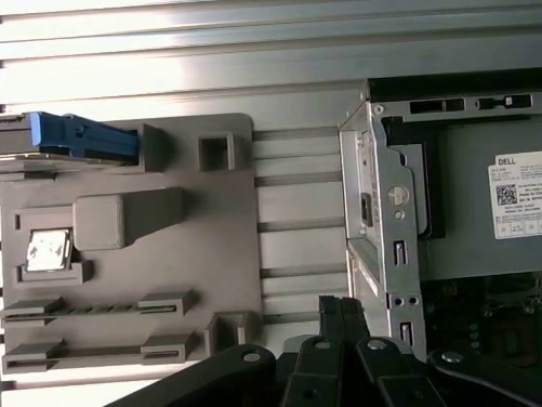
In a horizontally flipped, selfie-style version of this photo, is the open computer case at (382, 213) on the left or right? Left
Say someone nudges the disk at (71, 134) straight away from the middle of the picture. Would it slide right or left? Left
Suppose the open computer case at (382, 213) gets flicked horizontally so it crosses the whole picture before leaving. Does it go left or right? Left
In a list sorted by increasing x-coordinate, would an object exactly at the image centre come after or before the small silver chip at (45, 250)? After
